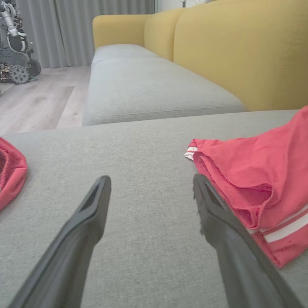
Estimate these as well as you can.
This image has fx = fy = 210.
(1) Distance of the wooden floor located at (18, 102) from the lens?
Options: 23 cm | 92 cm | 46 cm | 184 cm
Solution: 184 cm
(2) Is the surface at (268, 120) or the surface at (133, 221) the nearer one?
Options: the surface at (268, 120) | the surface at (133, 221)
Solution: the surface at (133, 221)
(3) the depth at the surface at (108, 258)?
Options: 20 cm | 42 cm
Solution: 20 cm
(4) Work out how far the surface at (160, 144) is from the camera's viewpoint.
Options: 17 cm | 8 cm | 4 cm | 38 cm
Solution: 38 cm
(5) Which is closer to the camera if you compare the surface at (85, 68) and the surface at (207, 295)?
Options: the surface at (85, 68) | the surface at (207, 295)
Solution: the surface at (207, 295)
